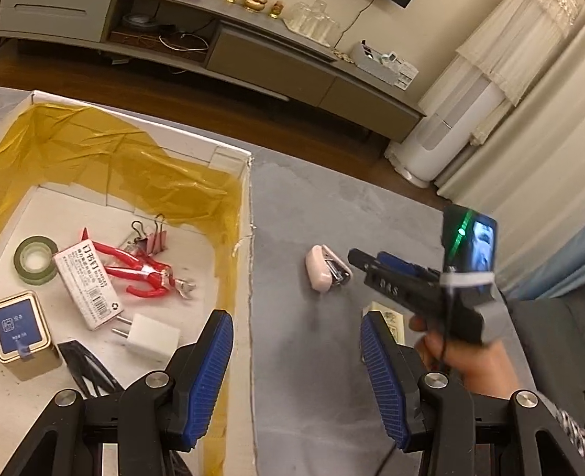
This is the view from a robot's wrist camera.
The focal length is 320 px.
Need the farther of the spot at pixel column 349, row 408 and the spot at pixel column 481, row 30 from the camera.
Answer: spot at pixel column 481, row 30
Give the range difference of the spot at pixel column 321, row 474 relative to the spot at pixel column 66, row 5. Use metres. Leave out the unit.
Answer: -0.57
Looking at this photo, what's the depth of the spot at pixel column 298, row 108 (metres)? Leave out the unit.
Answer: 1.76
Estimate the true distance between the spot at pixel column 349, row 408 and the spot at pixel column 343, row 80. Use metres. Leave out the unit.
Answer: 1.43
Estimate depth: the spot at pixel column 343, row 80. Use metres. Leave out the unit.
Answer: 1.38
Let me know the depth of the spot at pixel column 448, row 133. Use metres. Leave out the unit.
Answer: 1.64
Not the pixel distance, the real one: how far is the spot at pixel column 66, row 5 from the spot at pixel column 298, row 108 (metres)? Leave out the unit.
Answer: 1.37
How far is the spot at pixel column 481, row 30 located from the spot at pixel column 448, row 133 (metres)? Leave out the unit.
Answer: 0.67
